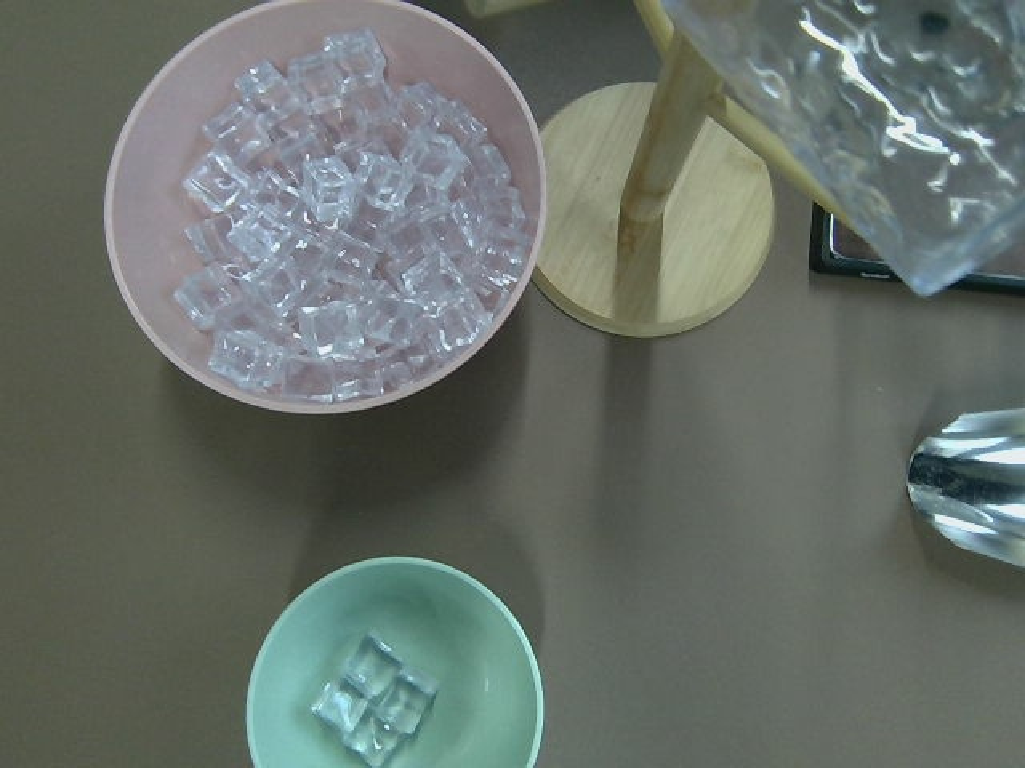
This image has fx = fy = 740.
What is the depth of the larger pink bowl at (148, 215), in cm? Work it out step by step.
True span ≈ 19.6 cm
Edges: (106, 206), (543, 206)
Apparent span = 543 − 106 = 437 px
Depth = focal length × true span / apparent span = 740 × 19.6 / 437 = 33.2 cm
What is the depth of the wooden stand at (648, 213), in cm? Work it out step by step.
True span ≈ 14.7 cm
Edges: (575, 103), (715, 314)
Apparent span = √((715 − 575)² + (314 − 103)²) = 253 px
Depth = focal length × true span / apparent span = 740 × 14.7 / 253 = 43.0 cm
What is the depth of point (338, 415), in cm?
41.6
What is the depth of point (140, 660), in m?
0.395
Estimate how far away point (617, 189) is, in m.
0.422
